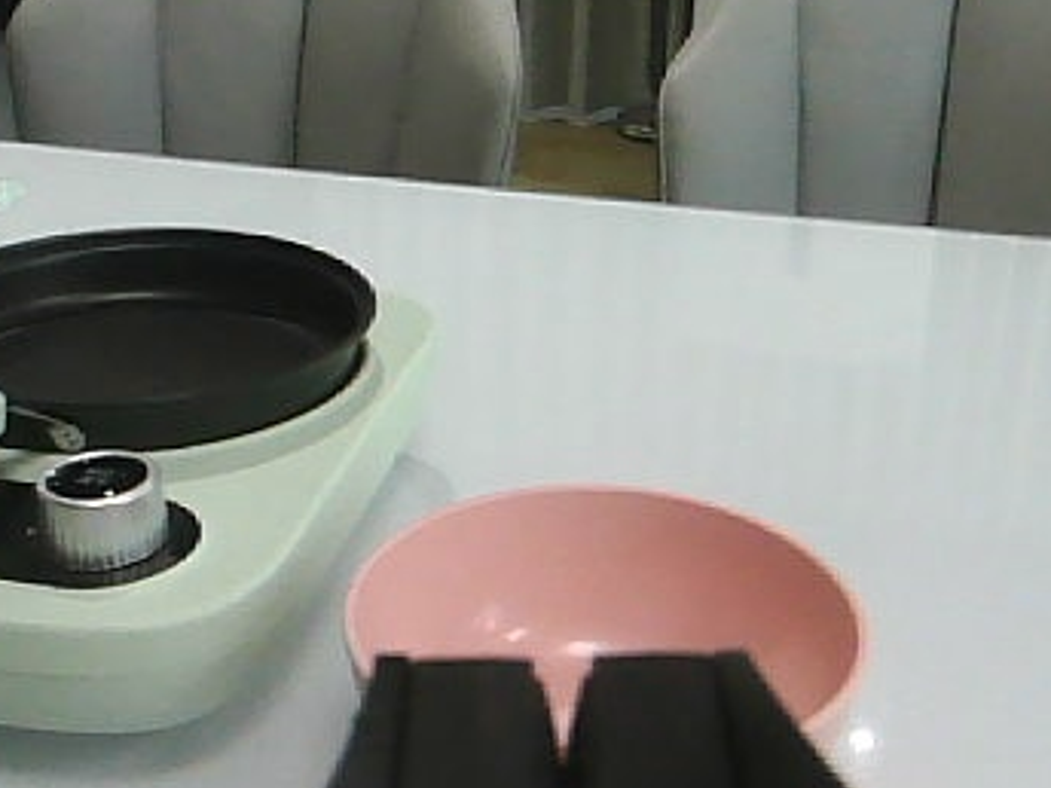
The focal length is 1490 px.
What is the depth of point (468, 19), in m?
1.28
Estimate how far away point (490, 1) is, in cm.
128.7
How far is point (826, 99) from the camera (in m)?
1.29
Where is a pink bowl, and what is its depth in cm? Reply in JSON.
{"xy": [560, 578], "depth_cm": 43.6}
